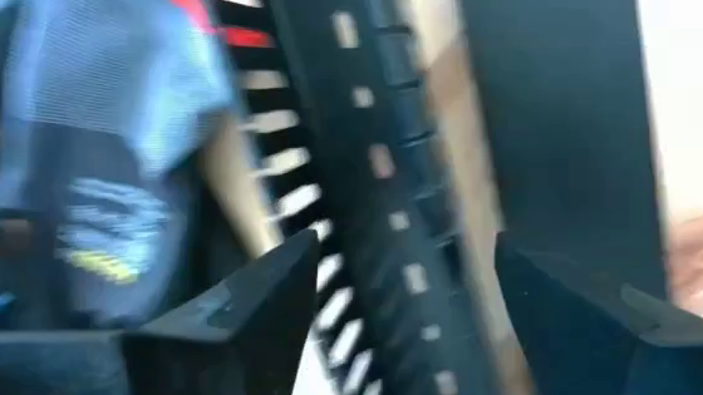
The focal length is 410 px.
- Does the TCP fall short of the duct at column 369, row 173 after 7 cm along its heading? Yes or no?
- no
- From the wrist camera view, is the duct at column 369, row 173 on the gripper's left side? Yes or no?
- yes
